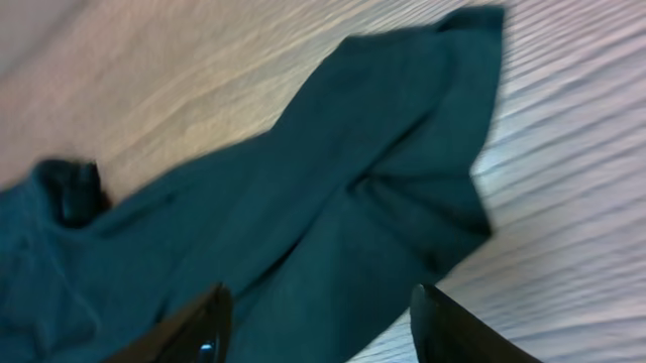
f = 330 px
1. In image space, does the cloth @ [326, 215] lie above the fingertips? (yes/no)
yes
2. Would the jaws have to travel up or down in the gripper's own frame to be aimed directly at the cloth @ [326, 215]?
down
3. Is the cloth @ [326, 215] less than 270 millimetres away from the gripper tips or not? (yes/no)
yes
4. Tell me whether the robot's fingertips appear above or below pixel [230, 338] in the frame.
above
